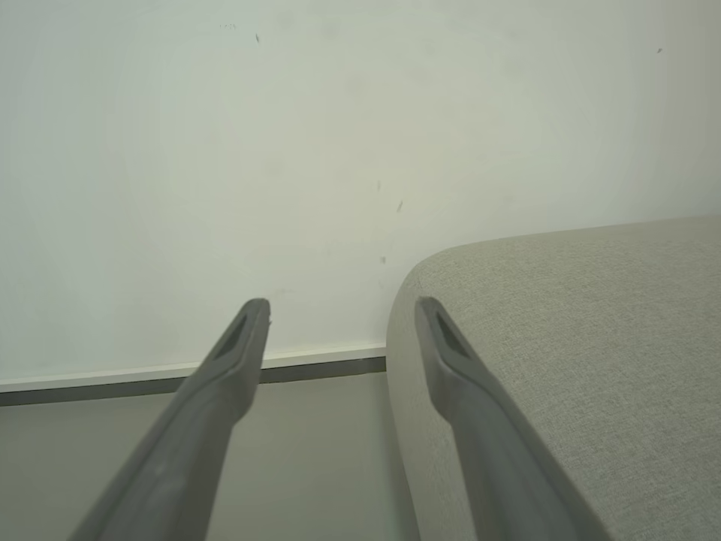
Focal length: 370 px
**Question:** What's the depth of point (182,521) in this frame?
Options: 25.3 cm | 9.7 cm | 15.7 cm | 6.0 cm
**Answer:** 6.0 cm

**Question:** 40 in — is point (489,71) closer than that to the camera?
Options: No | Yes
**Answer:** Yes

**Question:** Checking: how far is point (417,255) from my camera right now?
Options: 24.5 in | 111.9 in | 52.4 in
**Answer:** 24.5 in

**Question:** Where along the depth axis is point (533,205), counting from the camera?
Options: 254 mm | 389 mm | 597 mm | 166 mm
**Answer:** 597 mm

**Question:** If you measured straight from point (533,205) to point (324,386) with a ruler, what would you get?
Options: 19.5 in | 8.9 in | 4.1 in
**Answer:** 19.5 in

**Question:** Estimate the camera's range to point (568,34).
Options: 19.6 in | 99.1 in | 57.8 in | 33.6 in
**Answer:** 19.6 in

